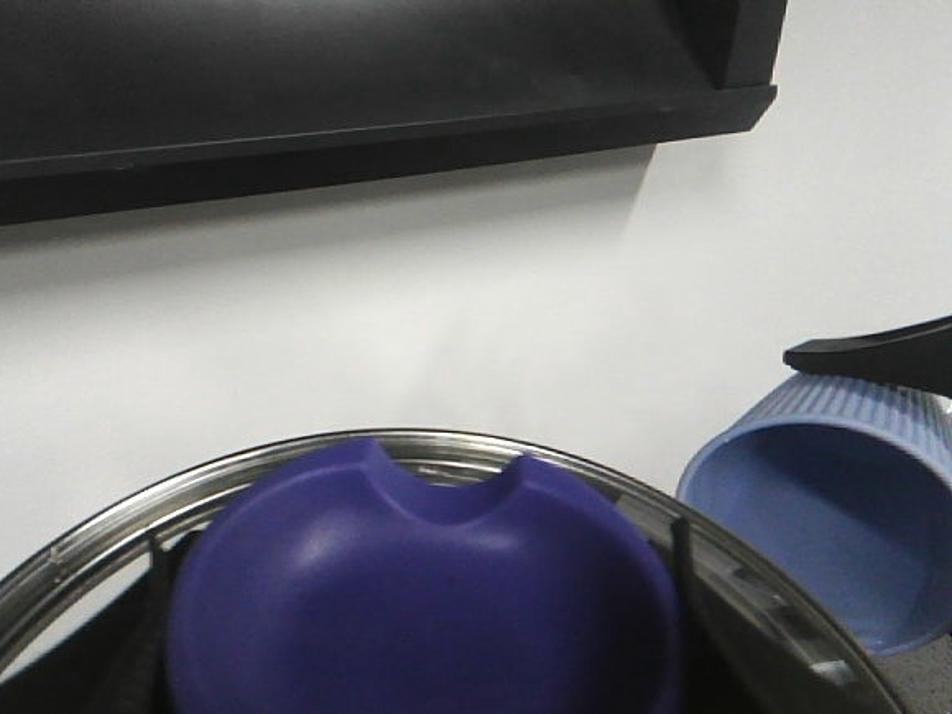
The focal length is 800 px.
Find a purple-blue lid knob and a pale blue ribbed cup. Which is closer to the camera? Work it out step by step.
Purple-blue lid knob: pixel (383, 629), depth ≈ 9.0 cm
Pale blue ribbed cup: pixel (832, 476), depth ≈ 30.3 cm
Comparison: 9.0 < 30.3
Closer: purple-blue lid knob
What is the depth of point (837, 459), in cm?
30.1
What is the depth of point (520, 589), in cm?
9.3
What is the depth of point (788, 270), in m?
0.584
